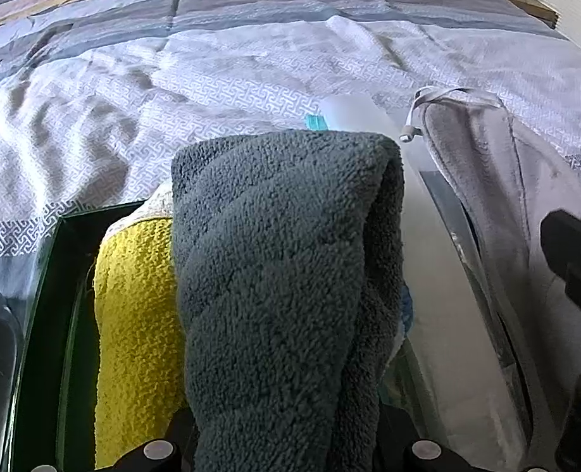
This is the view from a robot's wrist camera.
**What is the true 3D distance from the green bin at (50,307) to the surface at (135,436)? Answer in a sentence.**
The segment joining the green bin at (50,307) and the surface at (135,436) has a length of 99mm.

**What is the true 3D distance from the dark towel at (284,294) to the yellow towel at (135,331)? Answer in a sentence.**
The segment joining the dark towel at (284,294) and the yellow towel at (135,331) has a length of 69mm.

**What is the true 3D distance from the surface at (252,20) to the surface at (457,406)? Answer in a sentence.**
The segment joining the surface at (252,20) and the surface at (457,406) has a length of 481mm.

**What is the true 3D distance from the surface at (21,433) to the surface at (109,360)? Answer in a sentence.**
The segment joining the surface at (21,433) and the surface at (109,360) has a length of 59mm.

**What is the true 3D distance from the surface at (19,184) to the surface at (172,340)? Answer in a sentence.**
The segment joining the surface at (19,184) and the surface at (172,340) has a length of 224mm.

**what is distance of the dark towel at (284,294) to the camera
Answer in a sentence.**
From the lens, the dark towel at (284,294) is about 75mm away.

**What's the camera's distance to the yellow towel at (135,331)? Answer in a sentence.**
The z-distance from the camera to the yellow towel at (135,331) is 118mm.

